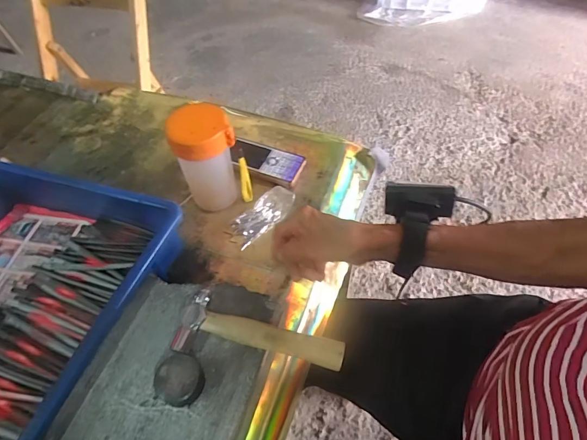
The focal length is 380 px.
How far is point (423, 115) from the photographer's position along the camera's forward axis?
1.45m

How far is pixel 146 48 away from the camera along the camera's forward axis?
1.04 metres

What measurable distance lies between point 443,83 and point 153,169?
138.5 centimetres

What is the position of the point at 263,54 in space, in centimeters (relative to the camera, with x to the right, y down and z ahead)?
(-13.6, -75.2, 173.5)

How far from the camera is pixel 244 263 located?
470 millimetres

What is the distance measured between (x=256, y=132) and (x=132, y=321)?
35.3 centimetres

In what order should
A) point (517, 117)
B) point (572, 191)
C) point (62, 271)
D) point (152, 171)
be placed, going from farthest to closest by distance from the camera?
point (517, 117) → point (572, 191) → point (152, 171) → point (62, 271)

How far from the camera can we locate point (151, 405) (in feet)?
1.06

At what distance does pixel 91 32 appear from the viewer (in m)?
1.79

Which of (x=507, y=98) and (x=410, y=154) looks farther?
(x=507, y=98)

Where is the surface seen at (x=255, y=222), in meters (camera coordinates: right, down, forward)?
(-0.049, 0.004, 0.494)

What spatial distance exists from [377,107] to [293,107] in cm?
32.7

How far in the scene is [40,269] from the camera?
1.356ft

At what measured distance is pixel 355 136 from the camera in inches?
55.52

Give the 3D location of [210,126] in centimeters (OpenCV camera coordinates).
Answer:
(-9.3, -10.5, 42.7)

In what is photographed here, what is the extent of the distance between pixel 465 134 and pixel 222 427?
1.36m

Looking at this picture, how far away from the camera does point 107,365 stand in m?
0.34

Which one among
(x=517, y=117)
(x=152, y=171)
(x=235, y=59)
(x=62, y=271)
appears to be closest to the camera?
(x=62, y=271)

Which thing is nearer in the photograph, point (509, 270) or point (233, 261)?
point (509, 270)

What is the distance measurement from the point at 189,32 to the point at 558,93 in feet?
5.37

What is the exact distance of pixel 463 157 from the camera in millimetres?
1309

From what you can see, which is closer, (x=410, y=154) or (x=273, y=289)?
(x=273, y=289)
